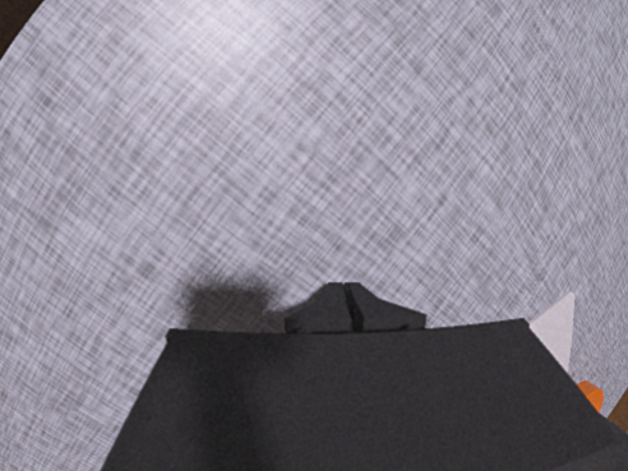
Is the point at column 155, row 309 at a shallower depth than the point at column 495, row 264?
yes
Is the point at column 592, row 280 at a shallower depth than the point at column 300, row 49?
no
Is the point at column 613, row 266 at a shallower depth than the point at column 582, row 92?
no
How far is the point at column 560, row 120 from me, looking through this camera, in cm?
Maybe 18.6 centimeters.
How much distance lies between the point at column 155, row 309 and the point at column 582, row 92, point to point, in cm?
roughly 29.8 centimeters
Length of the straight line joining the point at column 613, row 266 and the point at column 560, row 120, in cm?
Around 16.0 centimeters.
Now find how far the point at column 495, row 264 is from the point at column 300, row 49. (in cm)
My estimate is 16.1 centimeters.
